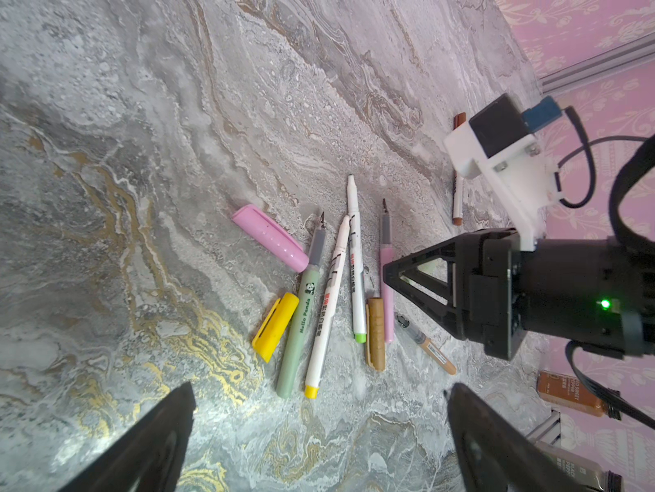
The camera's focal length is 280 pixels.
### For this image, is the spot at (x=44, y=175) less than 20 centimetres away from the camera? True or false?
true

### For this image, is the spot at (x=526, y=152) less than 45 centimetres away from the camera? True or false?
true

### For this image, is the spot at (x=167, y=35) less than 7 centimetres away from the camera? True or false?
false

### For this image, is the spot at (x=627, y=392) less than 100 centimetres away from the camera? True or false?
true

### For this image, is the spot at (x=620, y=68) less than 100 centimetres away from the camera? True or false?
true

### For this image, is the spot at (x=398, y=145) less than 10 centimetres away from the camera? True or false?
false

